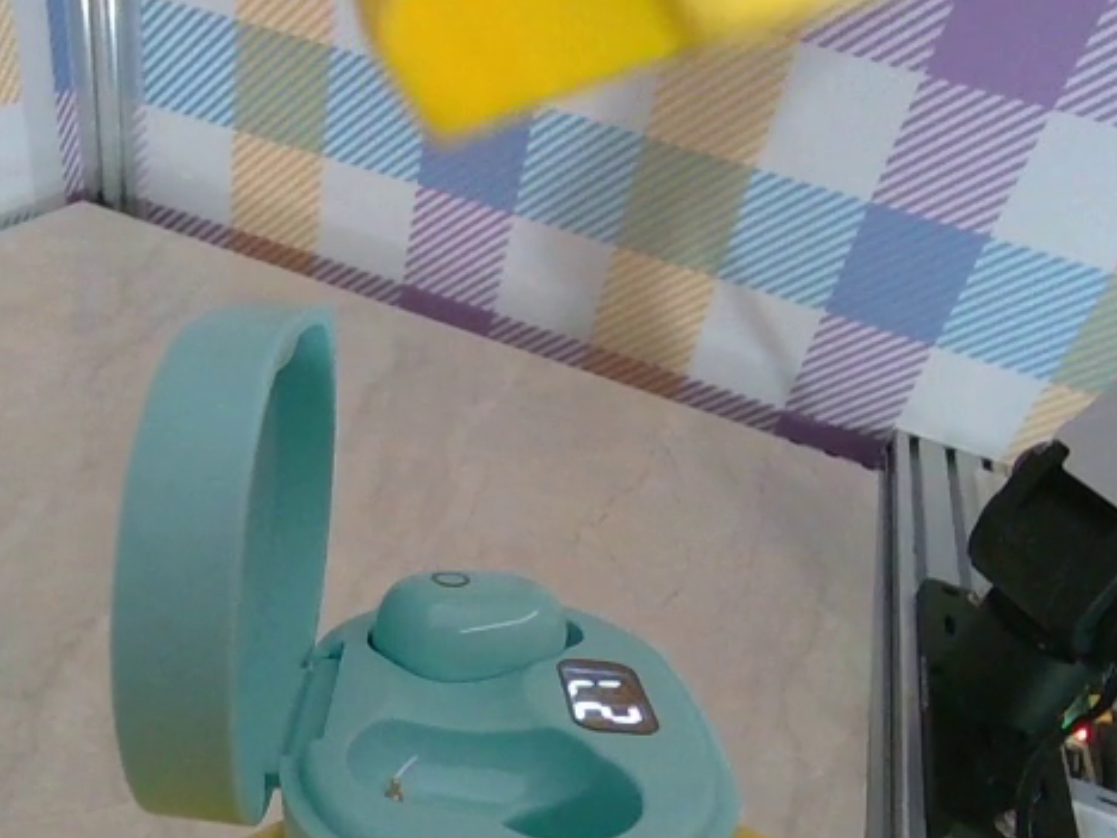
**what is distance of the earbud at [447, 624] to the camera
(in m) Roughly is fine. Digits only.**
0.09

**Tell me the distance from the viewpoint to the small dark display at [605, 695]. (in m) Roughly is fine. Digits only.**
0.09

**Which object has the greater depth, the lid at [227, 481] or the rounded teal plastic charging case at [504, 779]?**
rounded teal plastic charging case

